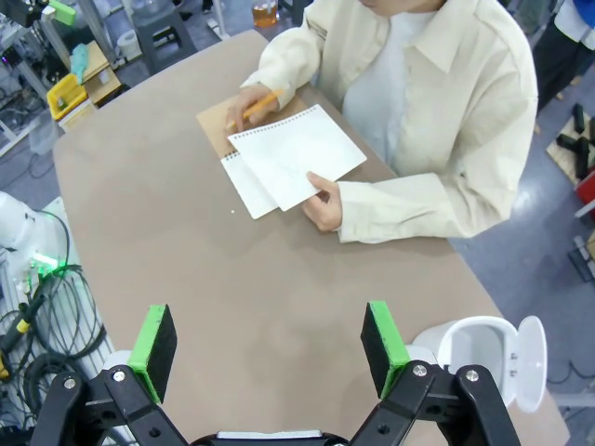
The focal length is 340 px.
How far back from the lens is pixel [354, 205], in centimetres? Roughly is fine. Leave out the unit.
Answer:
51
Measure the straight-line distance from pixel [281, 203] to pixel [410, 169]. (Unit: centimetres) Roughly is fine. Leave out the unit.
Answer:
26
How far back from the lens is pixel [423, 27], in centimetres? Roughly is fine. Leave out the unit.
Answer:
43
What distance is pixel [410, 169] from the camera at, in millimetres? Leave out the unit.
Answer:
617
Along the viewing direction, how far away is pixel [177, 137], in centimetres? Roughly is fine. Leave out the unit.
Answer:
64
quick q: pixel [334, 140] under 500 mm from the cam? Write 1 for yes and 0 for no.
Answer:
0
